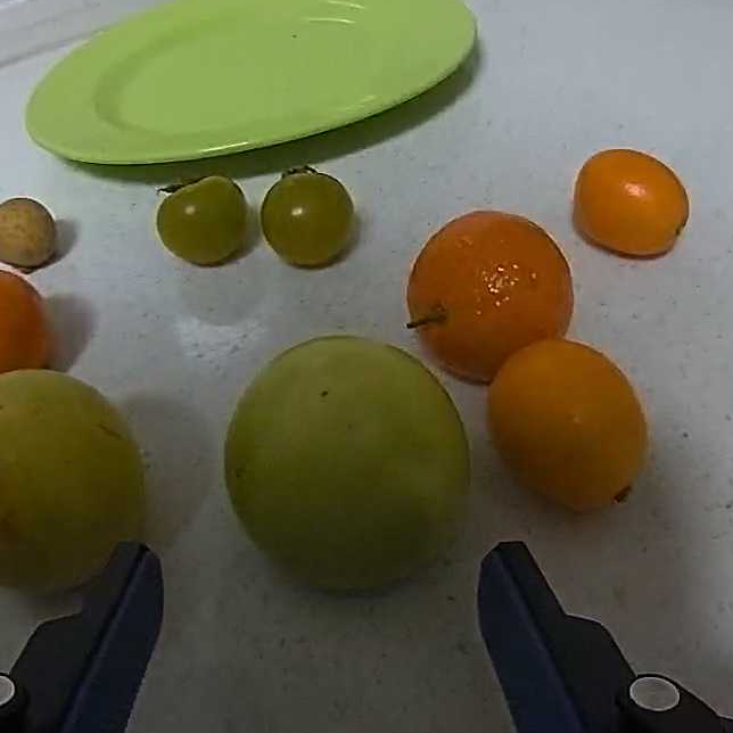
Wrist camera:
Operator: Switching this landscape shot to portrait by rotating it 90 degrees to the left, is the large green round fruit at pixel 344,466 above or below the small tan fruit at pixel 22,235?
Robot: Above.
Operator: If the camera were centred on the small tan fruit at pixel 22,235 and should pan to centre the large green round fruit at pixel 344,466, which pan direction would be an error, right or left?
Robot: Left.
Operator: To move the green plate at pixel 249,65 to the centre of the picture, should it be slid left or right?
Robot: Right.
